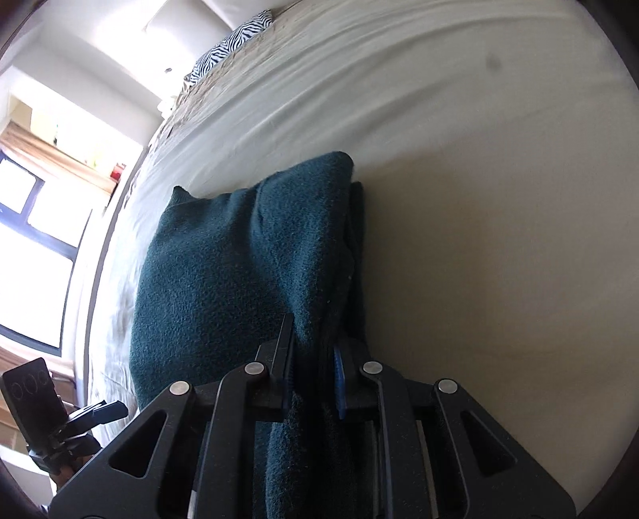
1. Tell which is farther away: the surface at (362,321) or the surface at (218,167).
the surface at (218,167)
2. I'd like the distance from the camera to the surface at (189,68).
1241 millimetres
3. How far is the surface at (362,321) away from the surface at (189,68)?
2063 millimetres
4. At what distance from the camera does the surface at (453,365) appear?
101 millimetres
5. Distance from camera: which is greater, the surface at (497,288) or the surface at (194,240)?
the surface at (194,240)
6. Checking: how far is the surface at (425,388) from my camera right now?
67 millimetres
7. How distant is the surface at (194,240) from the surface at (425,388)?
174 millimetres
